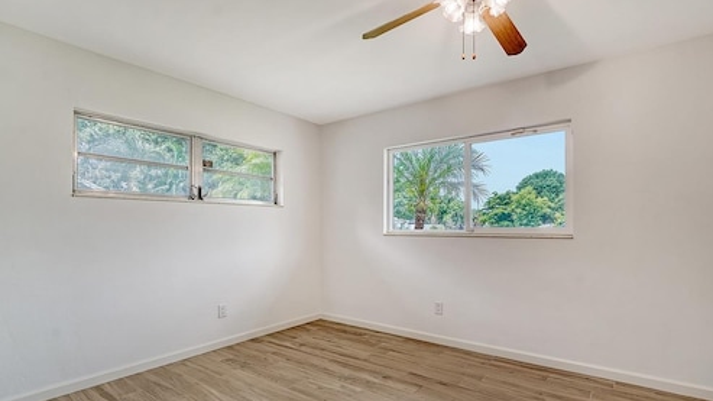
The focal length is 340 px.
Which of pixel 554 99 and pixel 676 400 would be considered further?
pixel 554 99

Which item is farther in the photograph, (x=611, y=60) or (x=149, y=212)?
(x=149, y=212)

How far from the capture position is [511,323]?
2.86 m

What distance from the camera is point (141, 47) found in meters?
2.69

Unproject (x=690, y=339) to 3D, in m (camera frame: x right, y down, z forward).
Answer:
(2.29, 0.95, 2.11)

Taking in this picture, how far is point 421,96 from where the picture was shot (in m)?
3.47

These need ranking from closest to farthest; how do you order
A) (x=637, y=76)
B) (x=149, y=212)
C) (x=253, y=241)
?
(x=637, y=76) → (x=149, y=212) → (x=253, y=241)

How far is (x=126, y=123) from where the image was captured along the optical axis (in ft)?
9.83

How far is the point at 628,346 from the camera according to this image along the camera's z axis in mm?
2324

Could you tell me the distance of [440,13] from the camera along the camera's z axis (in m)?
2.16

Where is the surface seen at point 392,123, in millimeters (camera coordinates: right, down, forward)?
(428, -843, 3852)

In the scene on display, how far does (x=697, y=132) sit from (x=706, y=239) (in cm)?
73

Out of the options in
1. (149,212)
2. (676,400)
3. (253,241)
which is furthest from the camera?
(253,241)

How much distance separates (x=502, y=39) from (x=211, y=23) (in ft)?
5.95

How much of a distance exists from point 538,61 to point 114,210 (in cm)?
351

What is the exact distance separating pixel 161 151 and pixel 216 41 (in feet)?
3.88

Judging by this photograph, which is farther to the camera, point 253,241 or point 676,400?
point 253,241

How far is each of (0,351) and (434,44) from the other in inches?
137

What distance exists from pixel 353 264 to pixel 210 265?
1.54 metres

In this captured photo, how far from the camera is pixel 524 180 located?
295 cm

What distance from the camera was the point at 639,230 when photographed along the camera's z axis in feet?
7.68

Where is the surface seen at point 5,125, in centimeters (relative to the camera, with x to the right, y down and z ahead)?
(-223, -47, 241)

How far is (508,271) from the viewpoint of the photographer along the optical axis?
292 cm
